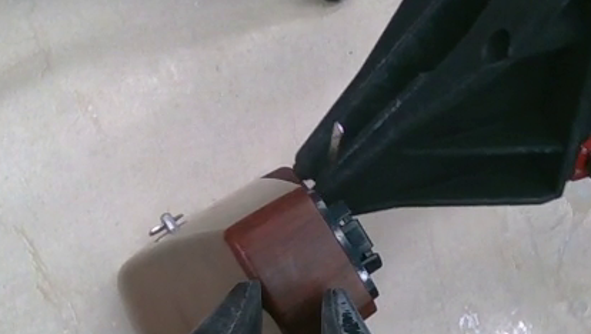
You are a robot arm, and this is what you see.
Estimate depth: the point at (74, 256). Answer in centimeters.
About 33.2 centimeters from the camera.
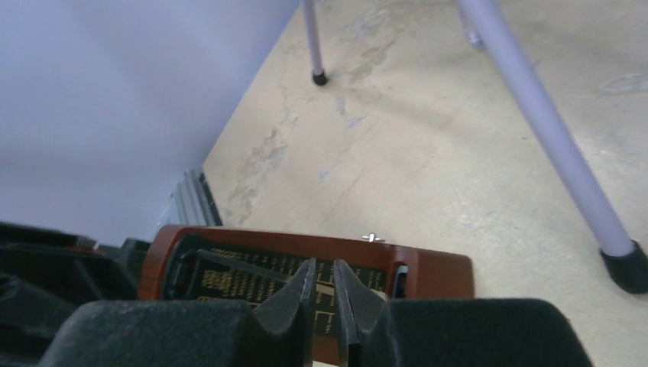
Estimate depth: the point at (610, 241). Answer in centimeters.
About 16.7 centimeters from the camera.
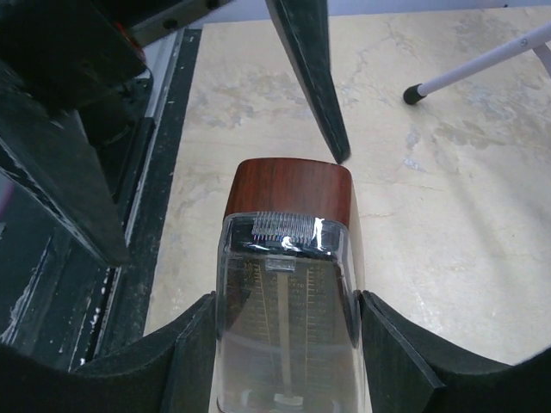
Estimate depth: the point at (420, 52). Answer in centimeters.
About 50.6 centimeters from the camera.
